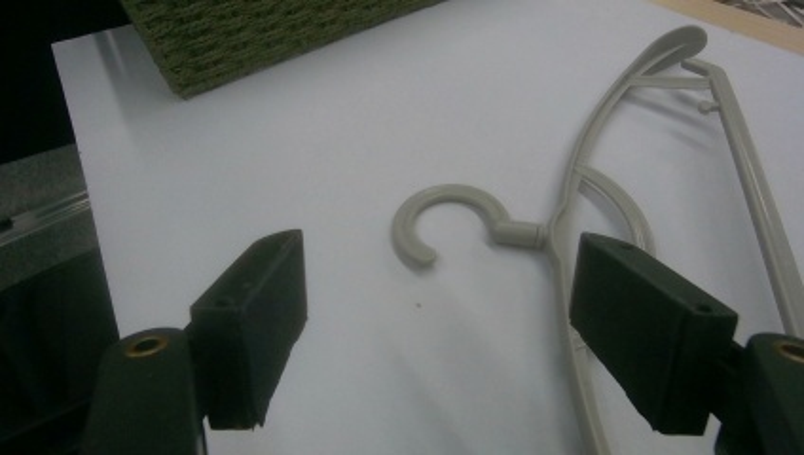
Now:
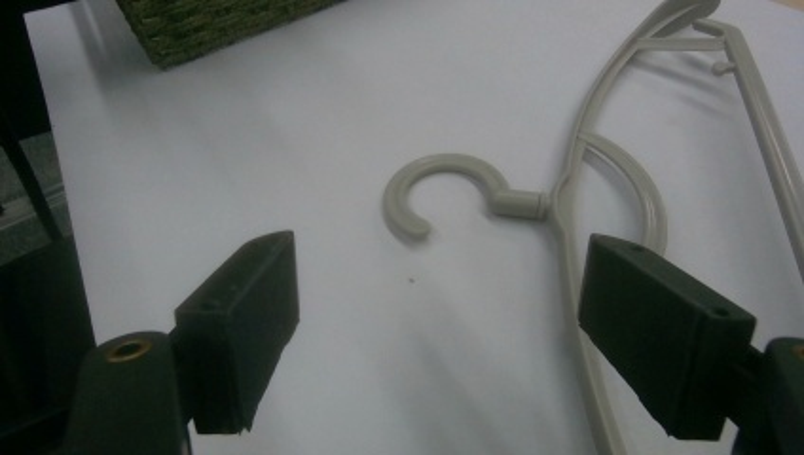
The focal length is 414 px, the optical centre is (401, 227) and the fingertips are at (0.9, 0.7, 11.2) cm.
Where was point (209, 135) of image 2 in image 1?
[227, 162]
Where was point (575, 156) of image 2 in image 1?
[571, 187]
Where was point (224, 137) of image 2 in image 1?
[241, 164]
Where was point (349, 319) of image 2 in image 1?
[358, 339]
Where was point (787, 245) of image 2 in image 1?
[765, 275]
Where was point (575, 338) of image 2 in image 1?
[570, 361]
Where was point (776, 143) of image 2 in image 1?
[754, 176]
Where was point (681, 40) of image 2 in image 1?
[670, 79]
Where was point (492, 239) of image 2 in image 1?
[493, 267]
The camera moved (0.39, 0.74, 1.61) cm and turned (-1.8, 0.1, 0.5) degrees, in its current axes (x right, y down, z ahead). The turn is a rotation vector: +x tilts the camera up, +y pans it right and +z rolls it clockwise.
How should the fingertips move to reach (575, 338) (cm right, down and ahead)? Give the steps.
Same point in image 1: (570, 361)
Lens distortion: small
Without the rotation = (570, 361) rotated by (1.8, -0.1, -0.5) degrees = (569, 345)
Parallax in y = 345 − 338 = 7 px, too small to triangulate
Depth ≈ 16.8 cm
Right of the camera = (x − centre x) × depth ÷ focal length = (575 − 401) × 16.8 ÷ 414 = 7.1 cm
Down from the camera = (y − centre y) × depth ÷ focal length = (338 − 227) × 16.8 ÷ 414 = 4.5 cm
From the fingertips = (right, down, depth) − fingertips = (7.1, 4.5, 16.8) − (0.9, 0.7, 11.2) = (6.2, 3.8, 5.6) cm
Would closing now pinch that exact spot? no
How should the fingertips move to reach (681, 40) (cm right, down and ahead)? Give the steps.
Same point in image 1: (670, 79)
Lens distortion: small
Without the rotation = (670, 79) rotated by (1.8, -0.1, -0.5) degrees = (671, 62)
Parallax in y = 62 − 40 = 22 px
Pixels from centre = 62 − 227 = -165 px
Depth = (focal length × move down − pixels from centre × move ahead) ÷ parallax = (414 × 0.74 − (-165) × 1.61) ÷ 22 = (306.36 − (-265.65)) ÷ 22 = 572.01 ÷ 22 = 26.0 cm
Right of the camera ≈ 17.8 cm
Down from the camera ≈ -11.9 cm
From the fingertips = (right, down, depth) − fingertips = (17.8, -11.9, 26.0) − (0.9, 0.7, 11.2) = (16.9, -12.6, 14.8) cm
Would closing now pinch that exact spot? no
